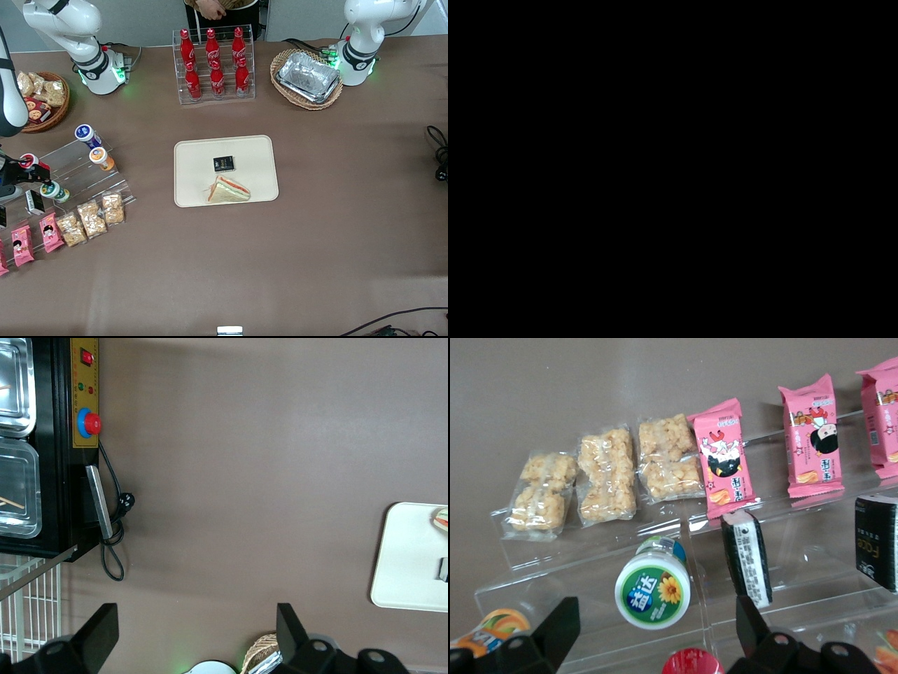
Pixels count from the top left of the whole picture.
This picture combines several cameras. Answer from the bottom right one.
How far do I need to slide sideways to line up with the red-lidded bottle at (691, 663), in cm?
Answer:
Right 2.1 centimetres.
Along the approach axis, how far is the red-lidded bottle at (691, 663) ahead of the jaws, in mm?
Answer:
40 millimetres.
